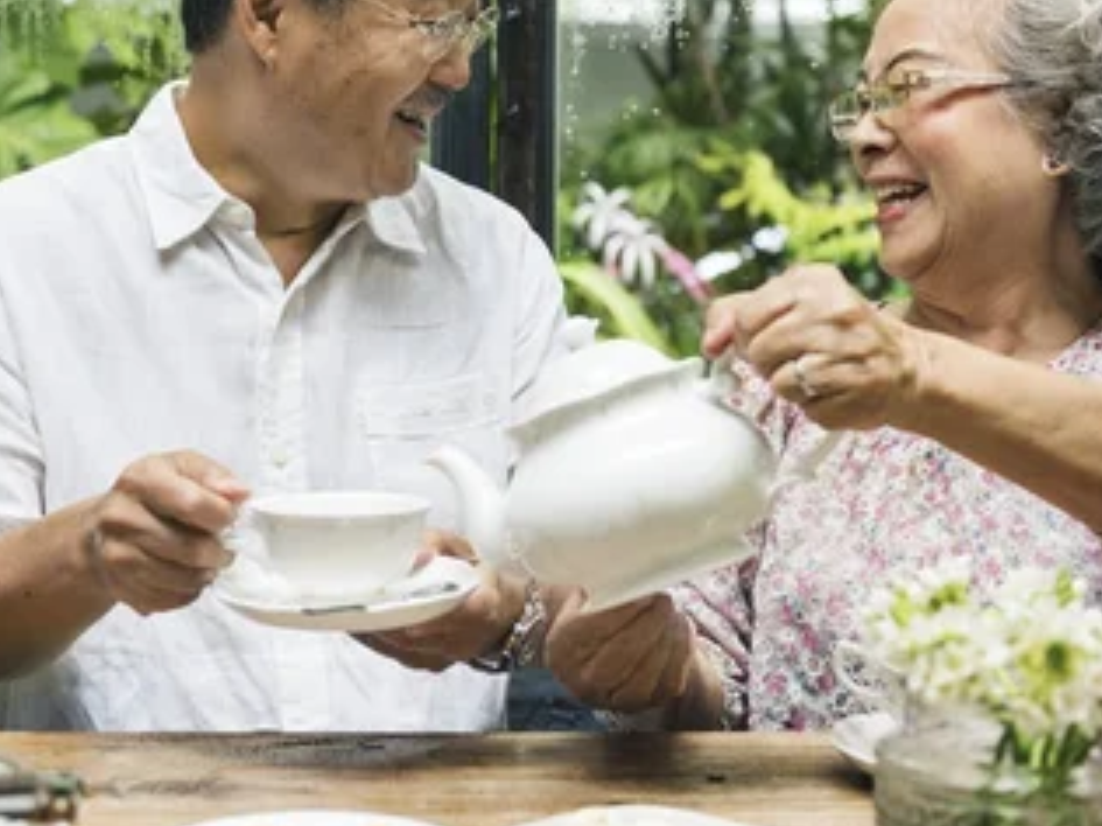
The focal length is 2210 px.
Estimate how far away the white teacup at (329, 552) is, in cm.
166.1
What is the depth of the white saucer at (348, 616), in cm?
163.8
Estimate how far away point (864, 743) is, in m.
1.732
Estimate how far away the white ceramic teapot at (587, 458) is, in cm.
159.1
